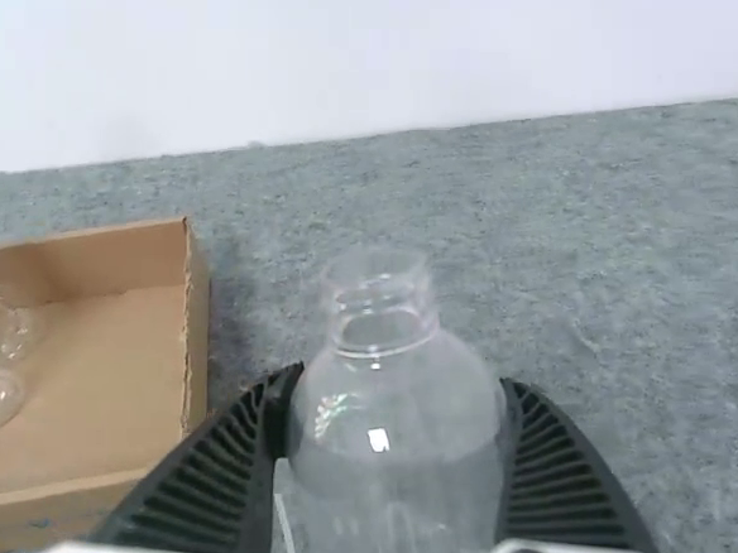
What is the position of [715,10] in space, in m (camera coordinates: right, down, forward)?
(0.270, -0.207, 0.437)

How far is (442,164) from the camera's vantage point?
0.450 metres

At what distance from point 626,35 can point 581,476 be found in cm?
45.1

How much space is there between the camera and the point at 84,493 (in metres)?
0.235

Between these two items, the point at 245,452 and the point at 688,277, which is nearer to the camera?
the point at 245,452

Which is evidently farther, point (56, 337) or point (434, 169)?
point (434, 169)

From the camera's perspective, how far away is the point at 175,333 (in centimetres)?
34.9

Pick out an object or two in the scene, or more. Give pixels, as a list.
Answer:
- upright open-necked bottle (375, 311)

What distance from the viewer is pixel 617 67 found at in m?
0.465

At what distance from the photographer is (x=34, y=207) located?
17.29 inches

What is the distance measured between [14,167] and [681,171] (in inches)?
20.84

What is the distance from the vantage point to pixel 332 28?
1.364 feet

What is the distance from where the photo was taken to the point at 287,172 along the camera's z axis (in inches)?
17.80

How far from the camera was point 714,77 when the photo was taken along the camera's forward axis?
48.2cm

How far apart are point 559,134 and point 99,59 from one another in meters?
0.359

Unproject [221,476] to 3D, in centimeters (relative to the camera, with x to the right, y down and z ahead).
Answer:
(-2.4, 3.2, 9.3)

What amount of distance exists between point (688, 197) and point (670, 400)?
17.9cm

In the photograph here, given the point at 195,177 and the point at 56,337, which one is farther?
the point at 195,177
